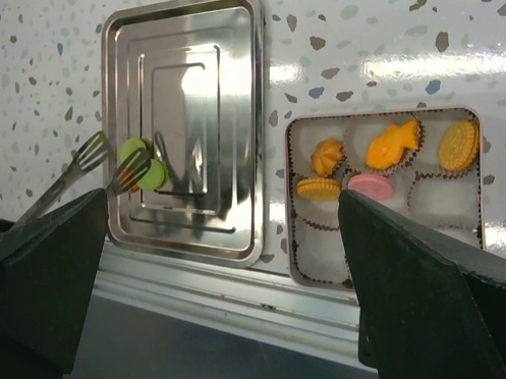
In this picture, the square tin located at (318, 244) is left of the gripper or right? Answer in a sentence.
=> The square tin located at (318, 244) lies to the gripper's right.
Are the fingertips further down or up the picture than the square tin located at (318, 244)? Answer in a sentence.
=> The fingertips are further up in the picture.
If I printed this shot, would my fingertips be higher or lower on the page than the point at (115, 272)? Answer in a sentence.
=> In the shot, the fingertips appear higher than the point at (115, 272).
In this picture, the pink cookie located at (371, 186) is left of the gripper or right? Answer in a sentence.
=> The pink cookie located at (371, 186) lies to the gripper's right.
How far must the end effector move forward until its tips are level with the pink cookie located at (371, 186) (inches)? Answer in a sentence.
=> The pink cookie located at (371, 186) lies ahead of the gripper tips, along the gripper axis, by 5.8 inches.
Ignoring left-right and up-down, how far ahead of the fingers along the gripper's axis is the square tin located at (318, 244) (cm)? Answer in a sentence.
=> Looking down the gripper's axis, the fingertips are behind the square tin located at (318, 244) by 12.8 centimetres.
